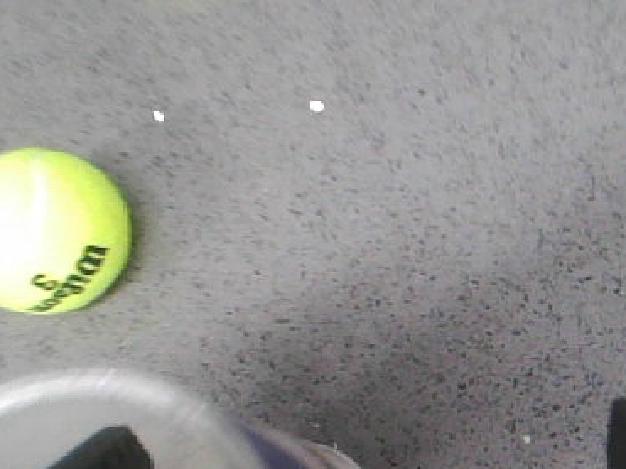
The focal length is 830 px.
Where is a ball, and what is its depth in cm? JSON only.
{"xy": [39, 230], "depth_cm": 31.5}
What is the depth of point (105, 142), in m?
0.39
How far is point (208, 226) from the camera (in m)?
0.37
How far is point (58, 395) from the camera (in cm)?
15.0
